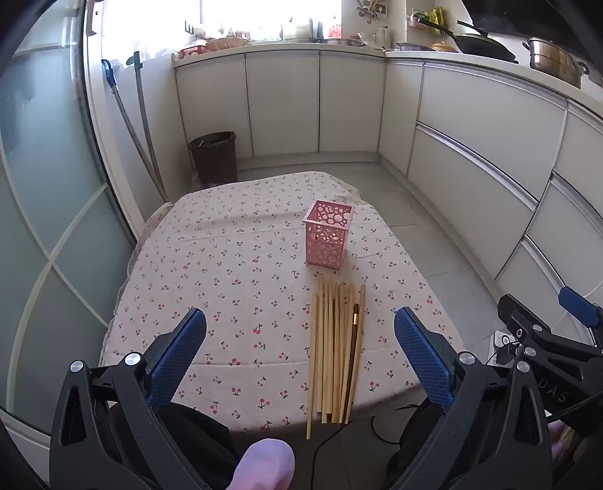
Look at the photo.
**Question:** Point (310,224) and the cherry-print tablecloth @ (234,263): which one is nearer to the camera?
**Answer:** Point (310,224)

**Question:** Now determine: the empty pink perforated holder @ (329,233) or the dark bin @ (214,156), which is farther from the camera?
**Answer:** The dark bin

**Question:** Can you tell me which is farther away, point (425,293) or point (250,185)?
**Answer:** Point (250,185)

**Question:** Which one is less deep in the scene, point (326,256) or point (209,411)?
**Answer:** Point (209,411)

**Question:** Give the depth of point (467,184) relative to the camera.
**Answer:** 69.3 cm

